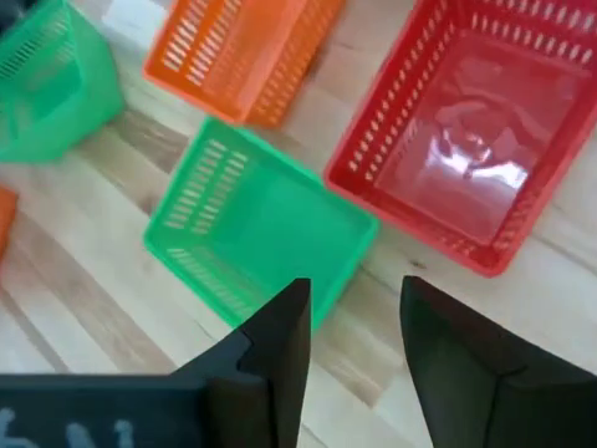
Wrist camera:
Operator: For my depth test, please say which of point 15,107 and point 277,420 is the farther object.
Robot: Point 15,107.
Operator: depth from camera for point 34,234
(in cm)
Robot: About 47.3cm.
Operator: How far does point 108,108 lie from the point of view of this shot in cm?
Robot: About 41.5cm.
